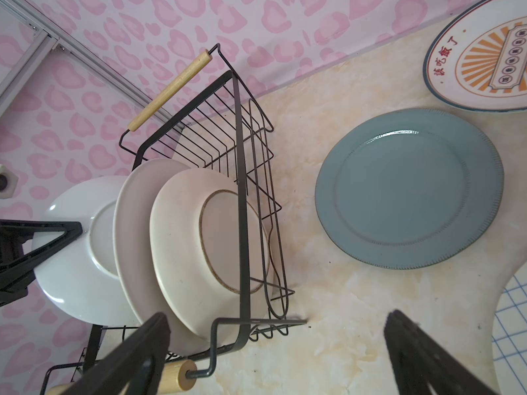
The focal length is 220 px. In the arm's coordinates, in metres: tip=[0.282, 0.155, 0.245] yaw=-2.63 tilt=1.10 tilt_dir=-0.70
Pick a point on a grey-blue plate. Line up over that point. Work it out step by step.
Grey-blue plate: at (409, 183)
Going straight down, the gripper lands at: (386, 329)
Offset right in the picture ≈ 0.071 m
Offset up in the picture ≈ 0.164 m
Picture right, in the arm's axes = (cos(yaw), sin(yaw)) = (cos(-2.63), sin(-2.63)) = (-0.872, -0.490)
Picture up, in the arm's axes = (-sin(yaw), cos(yaw)) = (0.490, -0.872)
Move = offset right × picture right + offset up × picture up = 0.071 × (-0.872, -0.490) + 0.164 × (0.490, -0.872) = (0.018, -0.178) m
Target = tip + move = (0.282, 0.155) + (0.018, -0.178) = (0.300, -0.023) m
Distance to move = √(0.018² + (-0.178)²) = 0.179 m
Lined up to begin with (within 0.02 m)? 0.179 ≥ 0.02, so no
